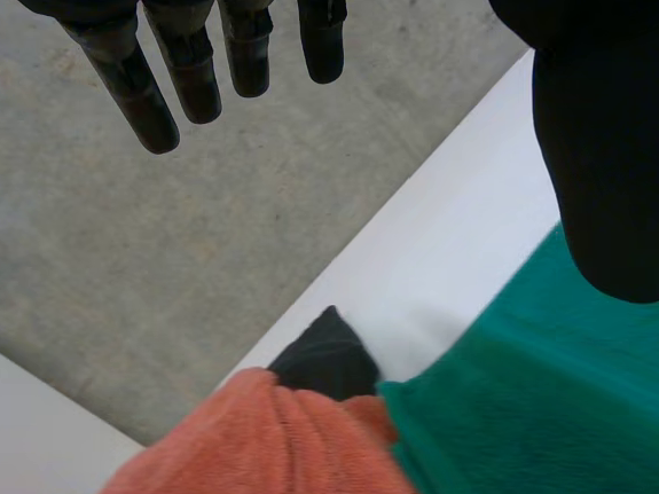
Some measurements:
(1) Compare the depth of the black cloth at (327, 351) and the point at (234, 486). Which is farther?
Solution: The black cloth at (327, 351).
